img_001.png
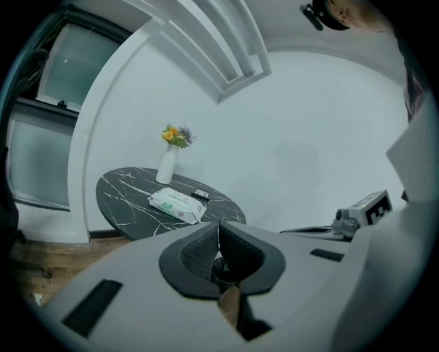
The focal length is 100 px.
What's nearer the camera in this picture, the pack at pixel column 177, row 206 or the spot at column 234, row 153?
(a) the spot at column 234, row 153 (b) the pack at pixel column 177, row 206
b
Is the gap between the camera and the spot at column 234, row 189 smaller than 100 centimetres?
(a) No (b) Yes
b
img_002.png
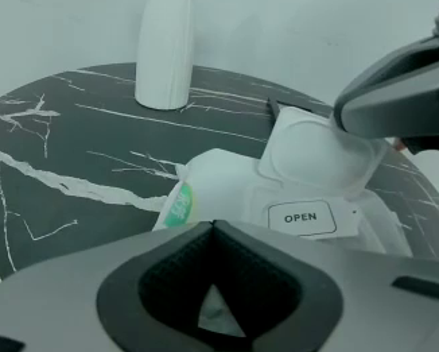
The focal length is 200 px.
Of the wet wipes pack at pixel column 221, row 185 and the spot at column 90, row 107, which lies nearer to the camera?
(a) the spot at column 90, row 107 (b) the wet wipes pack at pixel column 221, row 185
b
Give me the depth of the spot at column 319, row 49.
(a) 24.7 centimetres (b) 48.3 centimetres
b
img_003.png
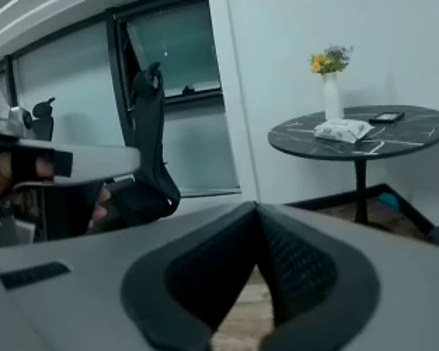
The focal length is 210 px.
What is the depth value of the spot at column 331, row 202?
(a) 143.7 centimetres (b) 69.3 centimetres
a
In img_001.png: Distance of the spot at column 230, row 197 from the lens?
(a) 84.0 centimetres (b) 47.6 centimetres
a
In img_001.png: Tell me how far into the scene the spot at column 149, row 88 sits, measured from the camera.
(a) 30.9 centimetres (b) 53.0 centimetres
b
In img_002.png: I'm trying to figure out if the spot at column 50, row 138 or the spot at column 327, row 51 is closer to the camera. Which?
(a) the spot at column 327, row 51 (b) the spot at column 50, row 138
b
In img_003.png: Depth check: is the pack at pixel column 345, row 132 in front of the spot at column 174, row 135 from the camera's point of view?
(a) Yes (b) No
a
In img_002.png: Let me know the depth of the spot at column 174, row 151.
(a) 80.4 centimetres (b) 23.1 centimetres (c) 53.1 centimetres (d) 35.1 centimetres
b
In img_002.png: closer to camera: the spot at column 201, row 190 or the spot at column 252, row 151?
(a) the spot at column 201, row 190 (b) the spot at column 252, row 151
a
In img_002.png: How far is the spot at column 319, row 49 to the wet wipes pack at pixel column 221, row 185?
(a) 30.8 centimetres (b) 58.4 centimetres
b
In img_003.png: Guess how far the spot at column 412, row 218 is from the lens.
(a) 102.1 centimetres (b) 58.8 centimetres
a
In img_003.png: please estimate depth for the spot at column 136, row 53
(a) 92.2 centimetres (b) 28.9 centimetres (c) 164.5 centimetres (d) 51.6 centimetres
c
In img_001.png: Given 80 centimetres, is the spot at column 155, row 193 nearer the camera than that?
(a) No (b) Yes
b
